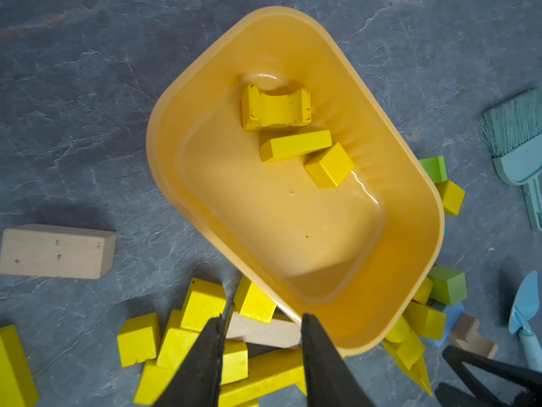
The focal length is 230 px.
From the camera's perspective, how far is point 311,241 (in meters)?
0.24

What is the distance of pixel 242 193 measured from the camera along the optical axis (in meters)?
0.22

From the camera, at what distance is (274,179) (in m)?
0.23

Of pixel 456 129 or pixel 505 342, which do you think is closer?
pixel 456 129

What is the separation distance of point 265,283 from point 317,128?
153mm

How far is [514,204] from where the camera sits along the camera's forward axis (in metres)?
0.36

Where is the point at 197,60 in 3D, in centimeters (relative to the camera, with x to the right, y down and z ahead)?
(-4.7, -8.5, 14.2)

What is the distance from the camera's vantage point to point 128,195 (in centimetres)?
18.9

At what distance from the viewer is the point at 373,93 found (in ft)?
0.88

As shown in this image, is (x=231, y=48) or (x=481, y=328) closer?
(x=231, y=48)

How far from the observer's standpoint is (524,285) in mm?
339

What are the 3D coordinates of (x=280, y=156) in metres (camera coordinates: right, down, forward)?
(0.008, -0.038, 0.198)

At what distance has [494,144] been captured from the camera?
0.33 m

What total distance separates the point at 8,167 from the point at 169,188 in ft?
0.46

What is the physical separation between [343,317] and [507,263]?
30.9cm

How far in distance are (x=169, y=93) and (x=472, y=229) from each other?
400mm

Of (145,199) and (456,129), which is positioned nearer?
(145,199)
